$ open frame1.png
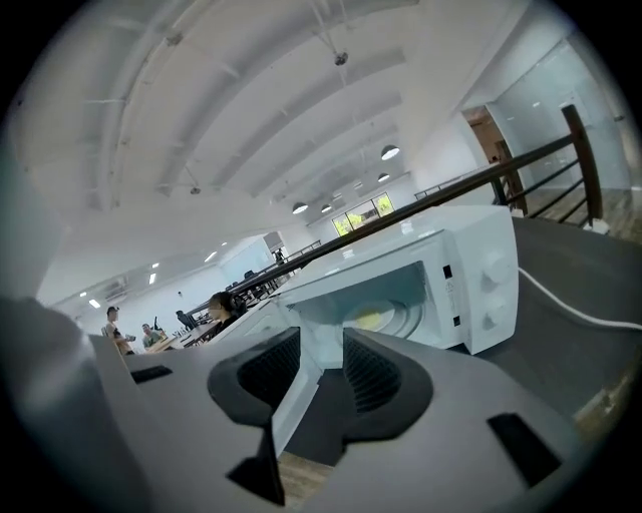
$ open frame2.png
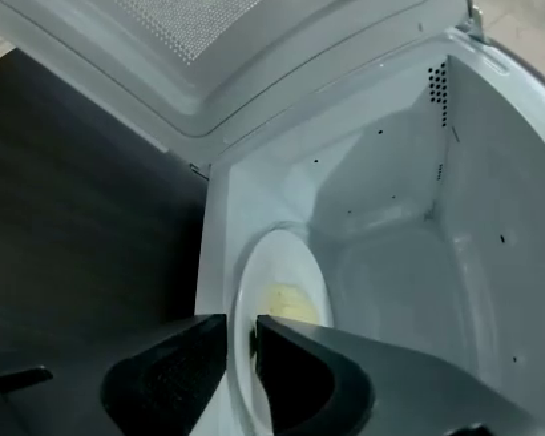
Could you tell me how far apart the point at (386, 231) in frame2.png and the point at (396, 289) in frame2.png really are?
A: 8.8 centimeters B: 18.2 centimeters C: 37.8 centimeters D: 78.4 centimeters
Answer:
A
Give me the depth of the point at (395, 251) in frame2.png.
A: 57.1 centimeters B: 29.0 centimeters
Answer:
B
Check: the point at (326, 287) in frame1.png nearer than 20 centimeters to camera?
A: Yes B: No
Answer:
B
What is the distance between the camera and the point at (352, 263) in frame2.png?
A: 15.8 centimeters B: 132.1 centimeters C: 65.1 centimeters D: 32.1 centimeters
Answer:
D
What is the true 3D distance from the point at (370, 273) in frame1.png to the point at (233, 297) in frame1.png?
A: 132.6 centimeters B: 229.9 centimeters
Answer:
A
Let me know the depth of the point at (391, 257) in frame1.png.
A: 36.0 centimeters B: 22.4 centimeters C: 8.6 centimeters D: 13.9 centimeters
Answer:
B
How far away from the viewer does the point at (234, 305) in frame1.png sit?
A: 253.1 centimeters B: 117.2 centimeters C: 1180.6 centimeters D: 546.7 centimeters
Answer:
B
